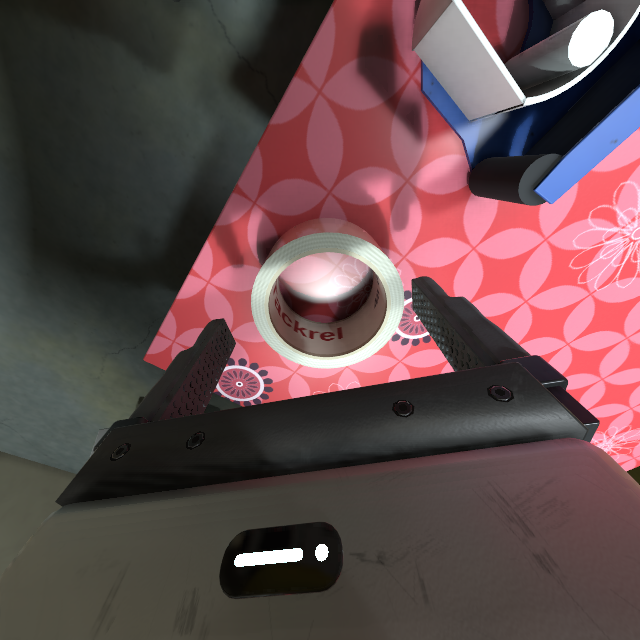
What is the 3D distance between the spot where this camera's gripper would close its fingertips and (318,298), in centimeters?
6.2

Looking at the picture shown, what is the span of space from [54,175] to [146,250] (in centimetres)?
32.0

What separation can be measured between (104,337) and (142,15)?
1.107m

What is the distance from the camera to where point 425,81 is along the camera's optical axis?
0.464ft

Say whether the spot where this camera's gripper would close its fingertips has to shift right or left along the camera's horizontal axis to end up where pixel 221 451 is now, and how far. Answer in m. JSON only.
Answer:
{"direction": "left", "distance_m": 0.021}

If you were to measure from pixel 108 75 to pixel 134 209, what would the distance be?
1.125 feet

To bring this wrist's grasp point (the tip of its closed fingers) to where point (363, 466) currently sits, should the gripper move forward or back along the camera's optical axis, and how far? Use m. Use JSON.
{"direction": "back", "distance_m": 0.104}

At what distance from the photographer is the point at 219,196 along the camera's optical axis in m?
0.849

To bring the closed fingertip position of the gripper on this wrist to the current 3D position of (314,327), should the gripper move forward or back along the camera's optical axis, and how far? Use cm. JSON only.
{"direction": "forward", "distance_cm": 6.3}

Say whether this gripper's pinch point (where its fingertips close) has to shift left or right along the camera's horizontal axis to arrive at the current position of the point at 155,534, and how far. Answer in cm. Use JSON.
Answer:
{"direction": "left", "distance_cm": 2.8}

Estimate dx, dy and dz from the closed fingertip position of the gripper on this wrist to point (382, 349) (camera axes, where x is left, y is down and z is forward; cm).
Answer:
(-6.1, 3.2, 8.8)

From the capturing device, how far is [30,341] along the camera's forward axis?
1.146 m

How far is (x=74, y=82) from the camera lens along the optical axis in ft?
2.301

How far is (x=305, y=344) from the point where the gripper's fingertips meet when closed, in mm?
45

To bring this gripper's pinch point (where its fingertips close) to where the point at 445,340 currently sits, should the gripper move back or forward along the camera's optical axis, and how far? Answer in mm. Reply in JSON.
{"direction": "back", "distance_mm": 47}

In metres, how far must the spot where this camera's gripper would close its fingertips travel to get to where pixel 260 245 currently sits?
0.077

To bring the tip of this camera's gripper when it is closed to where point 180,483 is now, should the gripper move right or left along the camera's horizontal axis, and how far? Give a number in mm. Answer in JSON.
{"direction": "left", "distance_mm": 28}

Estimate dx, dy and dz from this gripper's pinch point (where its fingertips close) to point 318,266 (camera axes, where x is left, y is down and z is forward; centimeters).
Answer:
(0.0, -3.8, 4.6)

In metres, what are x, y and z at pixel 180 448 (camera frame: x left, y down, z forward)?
(0.034, 0.031, 0.061)

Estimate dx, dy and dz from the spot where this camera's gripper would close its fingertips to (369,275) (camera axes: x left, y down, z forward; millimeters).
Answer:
(-41, -31, 50)
